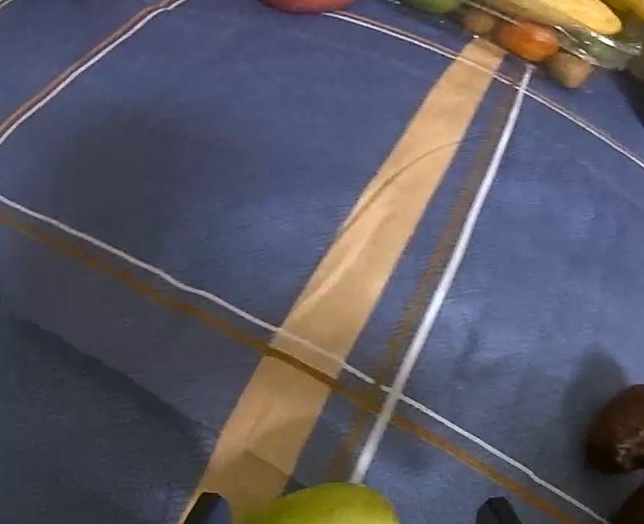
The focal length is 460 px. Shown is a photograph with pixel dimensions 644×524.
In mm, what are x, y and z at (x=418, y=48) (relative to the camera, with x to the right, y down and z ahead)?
(58, -140, 272)

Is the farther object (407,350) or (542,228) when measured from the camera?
(542,228)

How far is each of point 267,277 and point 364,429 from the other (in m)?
0.07

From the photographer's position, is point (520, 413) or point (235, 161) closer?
point (520, 413)

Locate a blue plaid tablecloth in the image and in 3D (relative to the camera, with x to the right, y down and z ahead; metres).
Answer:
(78,316), at (-0.090, 0.015, 0.154)

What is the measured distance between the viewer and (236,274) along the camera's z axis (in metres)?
0.17

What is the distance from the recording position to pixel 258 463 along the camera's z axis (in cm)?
13.3

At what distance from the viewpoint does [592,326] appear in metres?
0.18

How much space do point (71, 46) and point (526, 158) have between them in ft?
0.94

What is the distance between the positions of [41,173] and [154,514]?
162 millimetres

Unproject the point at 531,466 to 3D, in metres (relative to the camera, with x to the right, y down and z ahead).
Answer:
(0.076, 0.070, 0.141)

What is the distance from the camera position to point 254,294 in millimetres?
165

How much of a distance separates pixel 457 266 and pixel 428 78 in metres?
0.13

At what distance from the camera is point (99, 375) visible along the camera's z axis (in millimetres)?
143

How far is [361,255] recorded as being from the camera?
0.584 feet

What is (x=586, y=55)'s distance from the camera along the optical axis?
26.3 centimetres

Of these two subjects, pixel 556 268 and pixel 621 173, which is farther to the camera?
pixel 621 173

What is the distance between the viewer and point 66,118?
0.692 ft
